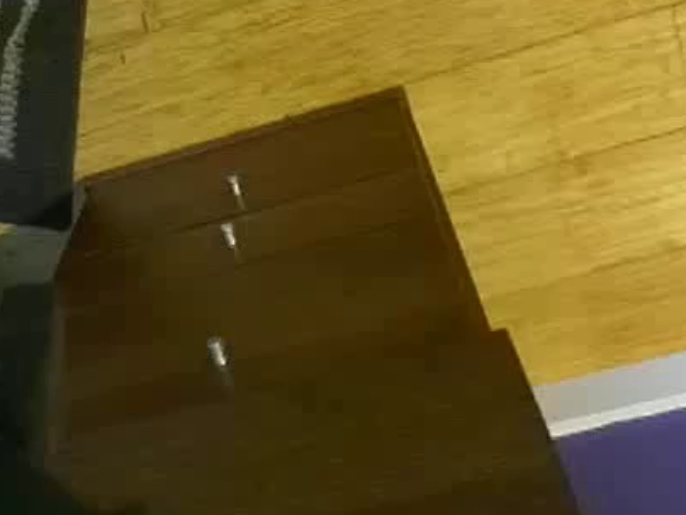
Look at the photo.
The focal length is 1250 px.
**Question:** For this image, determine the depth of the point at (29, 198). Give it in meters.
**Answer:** 1.338 m

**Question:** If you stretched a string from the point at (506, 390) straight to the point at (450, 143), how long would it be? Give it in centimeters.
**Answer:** 98.4 cm

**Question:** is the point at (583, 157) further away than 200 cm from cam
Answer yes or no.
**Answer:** no

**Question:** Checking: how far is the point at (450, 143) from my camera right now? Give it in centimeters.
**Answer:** 133.5 cm

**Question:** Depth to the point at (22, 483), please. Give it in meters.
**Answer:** 0.111 m

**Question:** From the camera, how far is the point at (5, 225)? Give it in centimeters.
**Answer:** 136.5 cm

